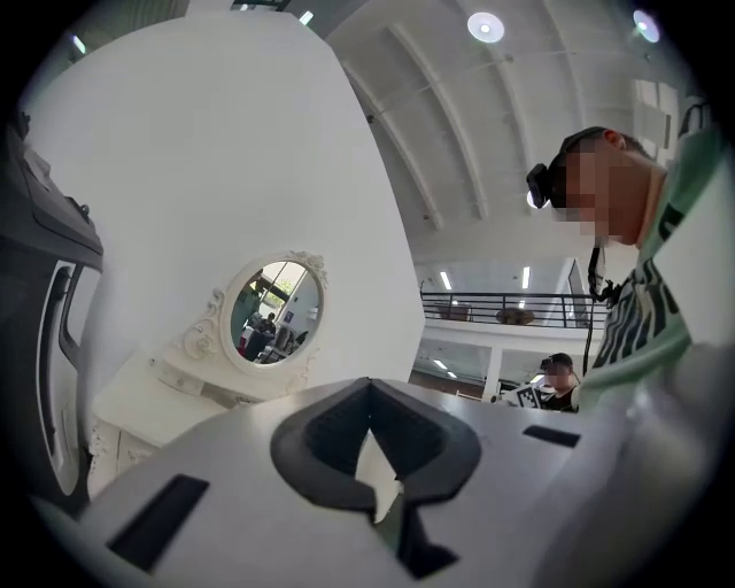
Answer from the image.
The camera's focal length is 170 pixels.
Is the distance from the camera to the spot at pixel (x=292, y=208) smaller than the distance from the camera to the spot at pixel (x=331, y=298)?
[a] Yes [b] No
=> a
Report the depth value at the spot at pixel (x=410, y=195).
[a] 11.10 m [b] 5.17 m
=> b
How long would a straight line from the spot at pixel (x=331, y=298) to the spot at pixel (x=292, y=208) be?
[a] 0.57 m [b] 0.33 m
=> a
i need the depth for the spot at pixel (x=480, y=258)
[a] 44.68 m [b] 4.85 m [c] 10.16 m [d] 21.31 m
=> b
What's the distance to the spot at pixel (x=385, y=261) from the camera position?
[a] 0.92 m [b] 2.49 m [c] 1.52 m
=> c
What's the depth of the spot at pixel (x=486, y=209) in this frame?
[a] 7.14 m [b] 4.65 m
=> b
